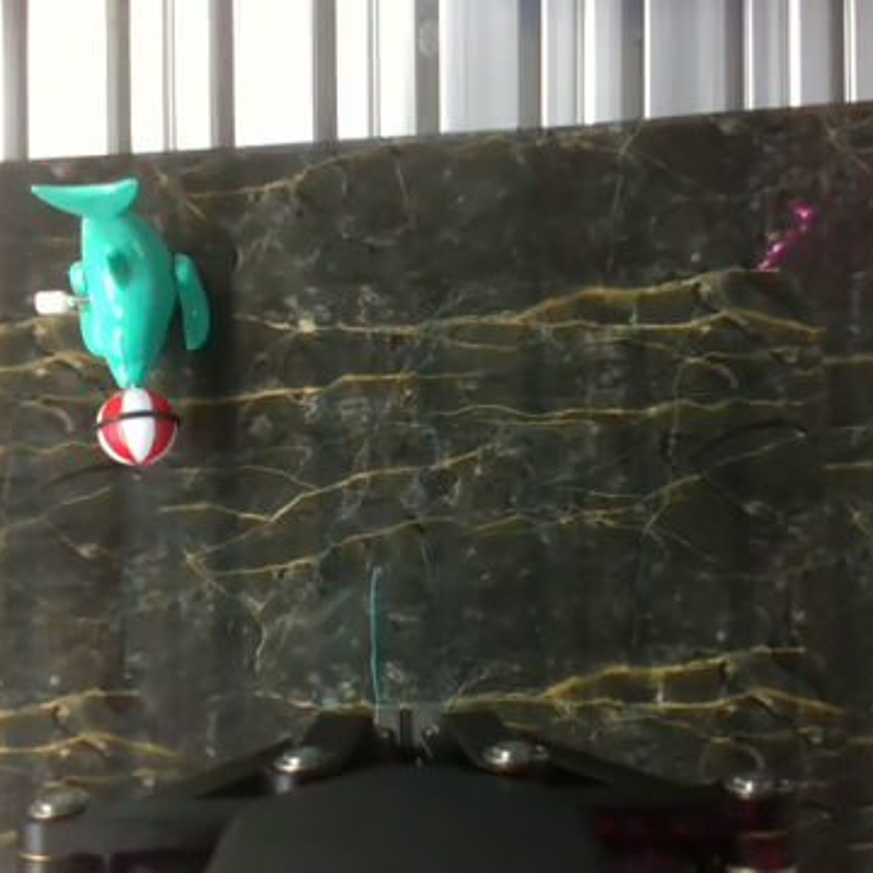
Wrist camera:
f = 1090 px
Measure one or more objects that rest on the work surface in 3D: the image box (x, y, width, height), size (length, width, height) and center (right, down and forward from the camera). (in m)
teal dolphin toy: [32, 179, 179, 211]; [0.073, 0.053, 0.045]; [-0.118, -0.056, 0.405] m

